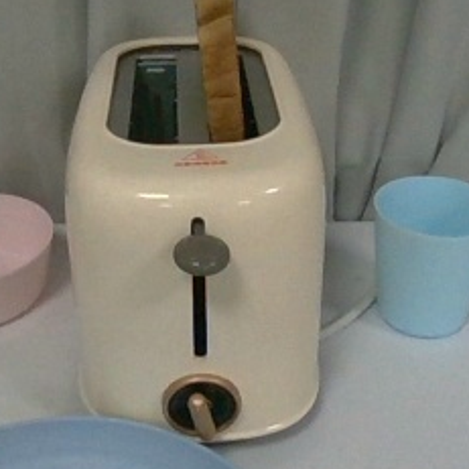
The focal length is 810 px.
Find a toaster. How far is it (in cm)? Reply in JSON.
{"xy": [197, 234], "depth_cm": 35.0}
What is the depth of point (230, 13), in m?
0.407
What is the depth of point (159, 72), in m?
0.502
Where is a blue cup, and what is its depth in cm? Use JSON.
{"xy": [437, 285], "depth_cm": 47.8}
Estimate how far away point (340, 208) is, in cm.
61.7
